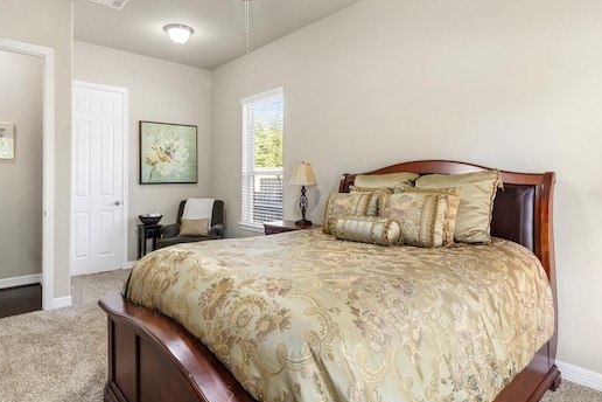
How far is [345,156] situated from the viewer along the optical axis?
3.54 meters

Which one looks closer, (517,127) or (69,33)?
(517,127)

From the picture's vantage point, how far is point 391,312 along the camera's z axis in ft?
3.85

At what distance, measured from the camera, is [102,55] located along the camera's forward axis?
14.1 ft

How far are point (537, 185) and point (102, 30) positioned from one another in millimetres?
4312

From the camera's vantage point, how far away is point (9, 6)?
2879 mm

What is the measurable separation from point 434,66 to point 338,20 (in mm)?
1161

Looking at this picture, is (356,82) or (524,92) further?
(356,82)

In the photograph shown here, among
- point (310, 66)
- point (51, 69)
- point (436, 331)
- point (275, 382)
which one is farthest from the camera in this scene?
point (310, 66)

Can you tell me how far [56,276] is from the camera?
3.20m

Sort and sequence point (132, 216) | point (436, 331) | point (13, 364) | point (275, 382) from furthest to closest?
1. point (132, 216)
2. point (13, 364)
3. point (436, 331)
4. point (275, 382)

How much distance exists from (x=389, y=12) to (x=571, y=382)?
295 cm

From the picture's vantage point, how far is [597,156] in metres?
2.25

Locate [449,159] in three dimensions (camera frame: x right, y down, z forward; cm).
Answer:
(111, -31, 283)

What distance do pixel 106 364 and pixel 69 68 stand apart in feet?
8.53

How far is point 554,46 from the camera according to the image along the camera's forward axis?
2362mm

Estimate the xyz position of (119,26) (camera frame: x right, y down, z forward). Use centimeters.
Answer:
(-195, -188, 372)

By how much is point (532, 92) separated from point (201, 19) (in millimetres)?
3002

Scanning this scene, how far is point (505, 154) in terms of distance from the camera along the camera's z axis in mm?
2569

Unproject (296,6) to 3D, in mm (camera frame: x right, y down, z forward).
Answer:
(-46, -1831, 3387)

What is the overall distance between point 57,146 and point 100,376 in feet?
6.95

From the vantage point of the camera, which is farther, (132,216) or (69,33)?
(132,216)

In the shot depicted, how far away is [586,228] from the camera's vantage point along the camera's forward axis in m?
2.31
